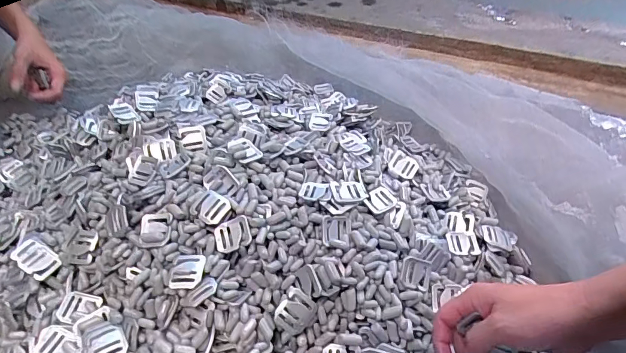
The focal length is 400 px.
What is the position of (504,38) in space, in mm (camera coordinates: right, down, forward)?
(492, -354, 1003)

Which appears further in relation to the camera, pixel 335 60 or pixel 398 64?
pixel 335 60

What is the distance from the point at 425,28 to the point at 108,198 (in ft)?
3.019

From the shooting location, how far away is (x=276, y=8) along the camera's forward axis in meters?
1.149

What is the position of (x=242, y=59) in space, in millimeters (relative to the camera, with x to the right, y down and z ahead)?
(-138, -229, 775)

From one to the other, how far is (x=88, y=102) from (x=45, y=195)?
25.7 cm

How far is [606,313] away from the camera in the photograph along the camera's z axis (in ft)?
0.900

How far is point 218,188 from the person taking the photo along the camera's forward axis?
1.345 feet

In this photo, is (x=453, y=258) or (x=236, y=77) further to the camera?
(x=236, y=77)

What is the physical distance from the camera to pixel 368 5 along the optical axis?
43.79 inches

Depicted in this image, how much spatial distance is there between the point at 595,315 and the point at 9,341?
0.515 metres

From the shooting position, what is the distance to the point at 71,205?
454 mm

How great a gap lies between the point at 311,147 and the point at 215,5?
0.910 m

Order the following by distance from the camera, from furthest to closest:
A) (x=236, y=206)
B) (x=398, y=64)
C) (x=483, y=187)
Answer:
(x=398, y=64) > (x=483, y=187) > (x=236, y=206)

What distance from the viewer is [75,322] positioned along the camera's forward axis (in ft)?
1.249

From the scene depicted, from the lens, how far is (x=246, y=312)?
35.9 cm

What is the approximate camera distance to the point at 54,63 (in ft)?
2.053

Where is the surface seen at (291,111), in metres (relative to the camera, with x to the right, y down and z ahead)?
(-0.029, -0.087, 0.532)

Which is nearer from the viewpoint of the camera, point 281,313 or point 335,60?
point 281,313

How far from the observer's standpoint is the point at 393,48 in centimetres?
105.2

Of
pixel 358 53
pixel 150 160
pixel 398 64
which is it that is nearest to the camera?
pixel 150 160

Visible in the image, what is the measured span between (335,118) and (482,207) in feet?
0.760

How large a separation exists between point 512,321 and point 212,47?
0.682 metres
